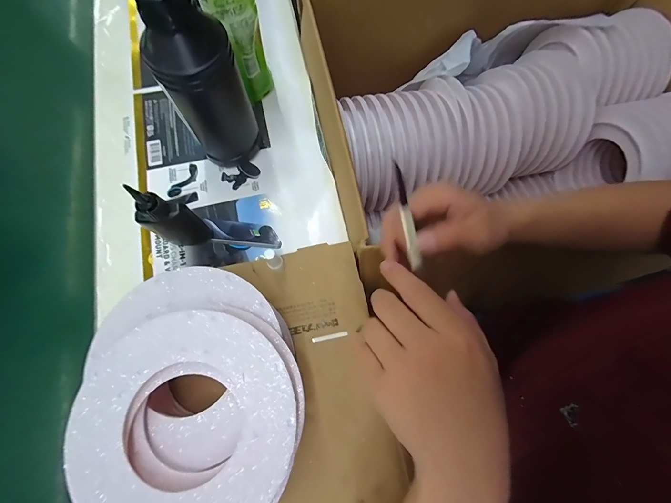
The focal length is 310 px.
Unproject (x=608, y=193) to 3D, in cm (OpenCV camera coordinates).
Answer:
(27.9, -5.9, 32.0)

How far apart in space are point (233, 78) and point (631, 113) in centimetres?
58.9

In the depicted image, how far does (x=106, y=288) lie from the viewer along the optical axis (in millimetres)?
404

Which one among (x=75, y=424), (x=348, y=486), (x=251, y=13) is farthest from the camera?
(x=251, y=13)

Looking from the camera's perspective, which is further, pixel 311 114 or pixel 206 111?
pixel 311 114

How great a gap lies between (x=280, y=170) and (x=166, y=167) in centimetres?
17.0

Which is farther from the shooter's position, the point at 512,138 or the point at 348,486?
the point at 512,138

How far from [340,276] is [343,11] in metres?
0.444

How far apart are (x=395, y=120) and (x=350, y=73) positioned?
0.212 metres

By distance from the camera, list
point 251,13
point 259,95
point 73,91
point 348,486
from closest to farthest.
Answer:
point 348,486 → point 251,13 → point 259,95 → point 73,91

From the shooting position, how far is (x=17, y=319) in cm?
60.9

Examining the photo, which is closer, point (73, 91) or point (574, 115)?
point (574, 115)

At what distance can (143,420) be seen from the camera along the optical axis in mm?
296

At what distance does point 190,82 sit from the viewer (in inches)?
12.86

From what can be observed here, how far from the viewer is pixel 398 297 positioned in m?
0.240

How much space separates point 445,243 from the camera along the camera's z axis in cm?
26.4

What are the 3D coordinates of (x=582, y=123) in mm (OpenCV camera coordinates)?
(407, -211, 516)

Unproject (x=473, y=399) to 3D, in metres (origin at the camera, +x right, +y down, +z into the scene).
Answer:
(0.088, 0.095, 0.200)

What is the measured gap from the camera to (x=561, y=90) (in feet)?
1.648

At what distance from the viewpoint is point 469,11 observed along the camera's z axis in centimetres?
53.6

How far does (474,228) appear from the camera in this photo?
0.268 meters

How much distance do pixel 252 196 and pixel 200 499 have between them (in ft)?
1.131

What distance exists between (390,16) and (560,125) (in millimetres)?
341
